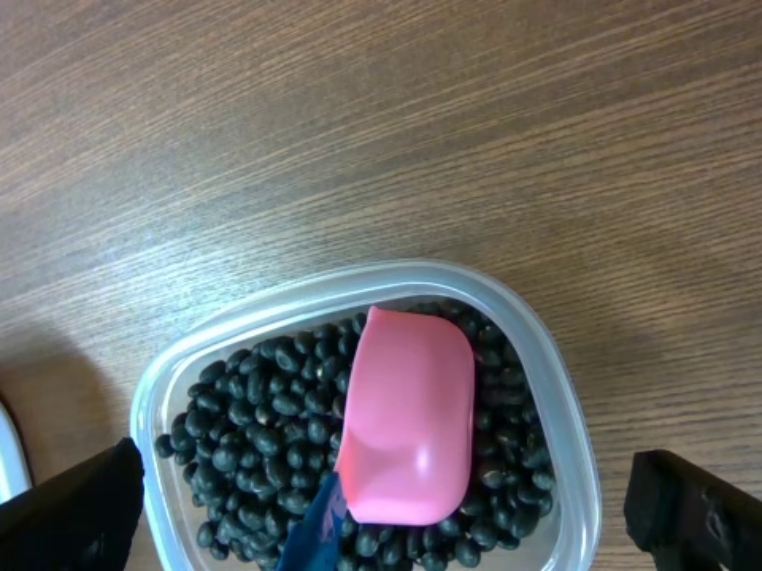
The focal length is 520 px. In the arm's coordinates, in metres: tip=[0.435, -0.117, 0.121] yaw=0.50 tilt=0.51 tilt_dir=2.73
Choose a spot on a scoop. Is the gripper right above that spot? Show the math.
Scoop: pixel (402, 416)
Where the gripper would land: (470, 383)
Gap right in the image: about -0.017 m
Gap up in the image: about -0.008 m
Image right, in the arm's axes = (cos(yaw), sin(yaw)) = (cos(0.50), sin(0.50)) = (0.878, 0.479)
Image up, in the arm's axes = (-sin(yaw), cos(yaw)) = (-0.479, 0.878)
Move = gap right * image right + gap up * image up = -0.017 * (0.878, 0.479) + (-0.008) * (-0.479, 0.878) = (-0.011, -0.015) m
New position = tip + move = (0.435, -0.117) + (-0.011, -0.015) = (0.424, -0.132) m
Distance to move = sqrt((-0.011)^2 + (-0.015)^2) = 0.019 m
Lined up (within 0.02 m)? 0.019 < 0.02, so yes
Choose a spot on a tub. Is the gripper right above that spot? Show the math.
Tub: pixel (558, 398)
Where the gripper would land: (470, 383)
Gap right in the image: about 0.028 m
Gap up in the image: about 0.001 m
Image right, in the arm's axes = (cos(yaw), sin(yaw)) = (cos(0.50), sin(0.50)) = (0.878, 0.479)
Image up, in the arm's axes = (-sin(yaw), cos(yaw)) = (-0.479, 0.878)
Move = gap right * image right + gap up * image up = 0.028 * (0.878, 0.479) + 0.001 * (-0.479, 0.878) = (0.024, 0.014) m
New position = tip + move = (0.435, -0.117) + (0.024, 0.014) = (0.459, -0.103) m
Distance to move = sqrt(0.024^2 + 0.014^2) = 0.028 m
Lined up (within 0.02 m)? 0.028 >= 0.02, so no
